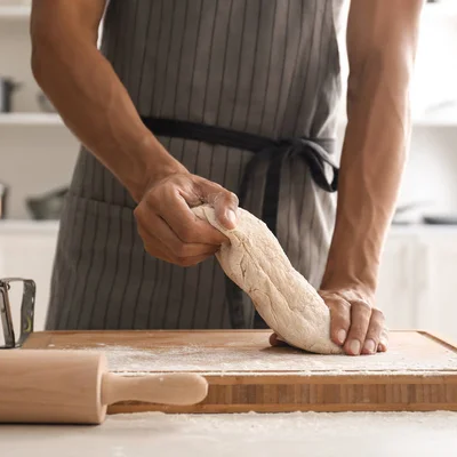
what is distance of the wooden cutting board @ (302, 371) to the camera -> About 141.2 cm.
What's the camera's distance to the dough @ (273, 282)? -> About 159.5 cm.
